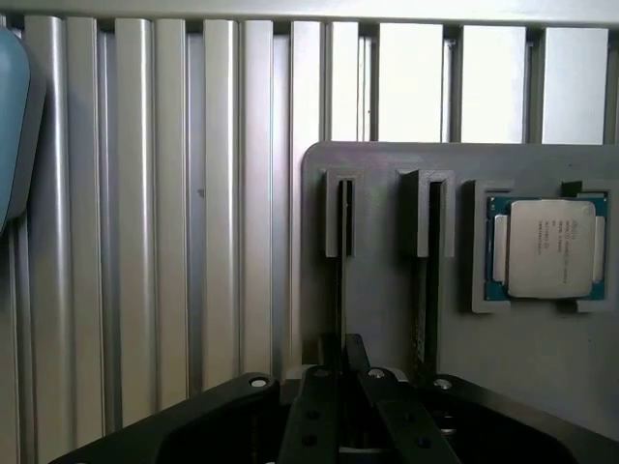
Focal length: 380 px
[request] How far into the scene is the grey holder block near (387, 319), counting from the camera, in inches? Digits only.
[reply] 6.8
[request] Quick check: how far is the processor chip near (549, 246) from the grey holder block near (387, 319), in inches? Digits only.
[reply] 3.0
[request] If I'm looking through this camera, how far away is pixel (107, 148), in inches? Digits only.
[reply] 7.0
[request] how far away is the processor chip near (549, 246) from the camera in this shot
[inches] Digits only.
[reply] 6.3
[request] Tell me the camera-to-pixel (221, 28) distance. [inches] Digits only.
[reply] 6.9
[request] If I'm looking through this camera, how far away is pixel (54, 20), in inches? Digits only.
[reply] 6.7
